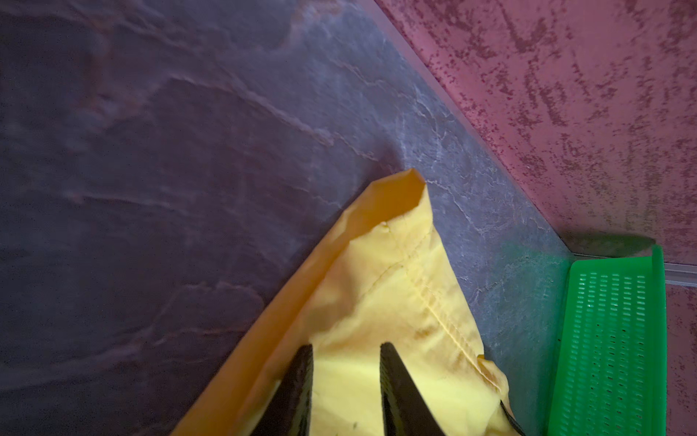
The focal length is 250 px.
please estimate depth for the green perforated basket located at [606, 341]
(A) 112 cm
(B) 51 cm
(C) 76 cm
(D) 34 cm
Answer: (D) 34 cm
Please report the distance between the lens and point [133, 39].
(A) 13 cm
(B) 9 cm
(C) 6 cm
(D) 19 cm
Answer: (C) 6 cm
depth of point [154, 253]
(A) 12 cm
(B) 7 cm
Answer: (B) 7 cm
Which one is deeper in the image, point [564, 336] or point [416, 88]?
(A) point [416, 88]
(B) point [564, 336]
Answer: (B) point [564, 336]
